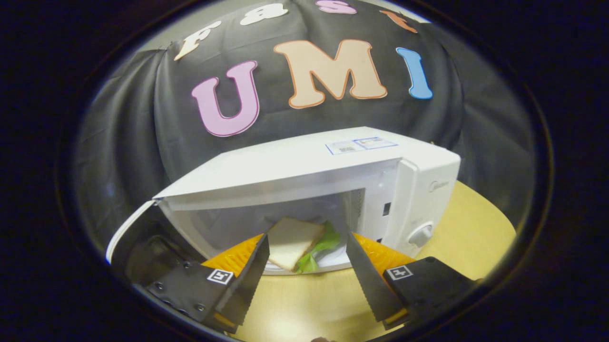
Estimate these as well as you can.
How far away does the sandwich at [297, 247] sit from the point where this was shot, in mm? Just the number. 235
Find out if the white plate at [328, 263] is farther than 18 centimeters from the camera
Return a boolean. True
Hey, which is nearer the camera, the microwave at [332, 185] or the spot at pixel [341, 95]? microwave at [332, 185]
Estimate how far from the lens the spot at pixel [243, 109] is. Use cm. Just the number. 45.2
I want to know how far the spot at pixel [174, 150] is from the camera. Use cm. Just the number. 50.0
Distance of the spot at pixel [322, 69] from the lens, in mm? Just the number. 386
